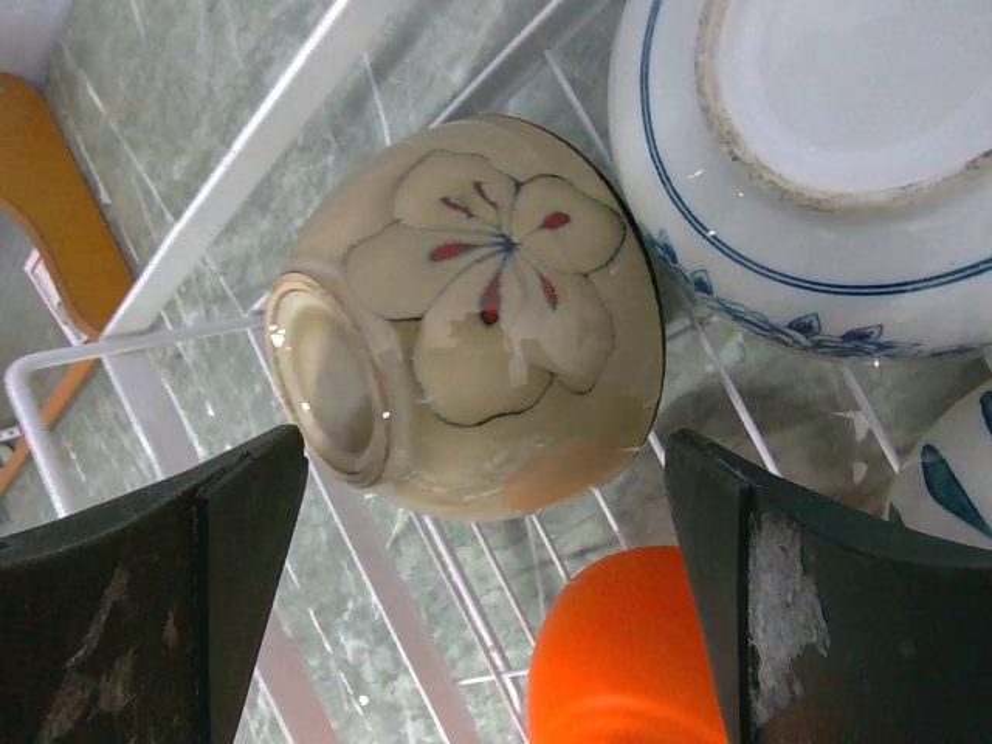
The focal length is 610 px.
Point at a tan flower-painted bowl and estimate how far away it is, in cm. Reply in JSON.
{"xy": [462, 316], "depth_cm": 12.2}
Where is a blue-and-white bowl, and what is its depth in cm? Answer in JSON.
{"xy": [803, 140], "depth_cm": 8.9}
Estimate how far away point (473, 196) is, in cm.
12.8
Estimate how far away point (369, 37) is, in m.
0.130
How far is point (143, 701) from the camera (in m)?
0.080
